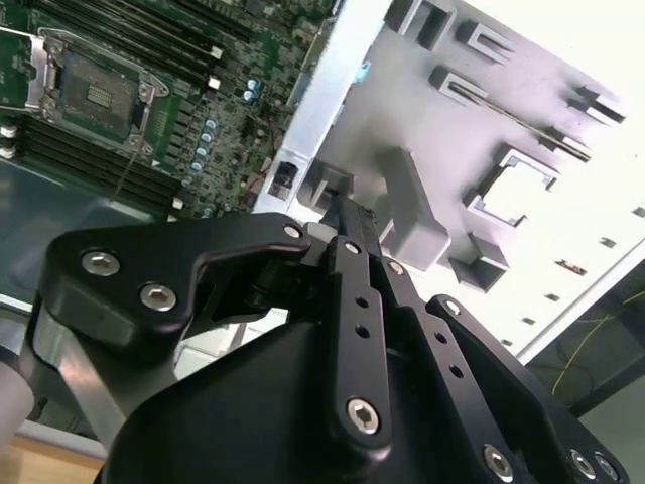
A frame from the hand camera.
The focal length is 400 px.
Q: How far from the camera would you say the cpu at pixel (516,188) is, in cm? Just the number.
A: 35.1
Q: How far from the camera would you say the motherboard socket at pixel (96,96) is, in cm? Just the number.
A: 32.3
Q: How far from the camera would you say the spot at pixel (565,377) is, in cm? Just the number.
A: 166.2
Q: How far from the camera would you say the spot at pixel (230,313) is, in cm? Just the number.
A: 10.5
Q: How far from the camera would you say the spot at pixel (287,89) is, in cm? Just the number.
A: 31.7
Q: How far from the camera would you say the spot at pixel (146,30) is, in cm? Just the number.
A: 29.7
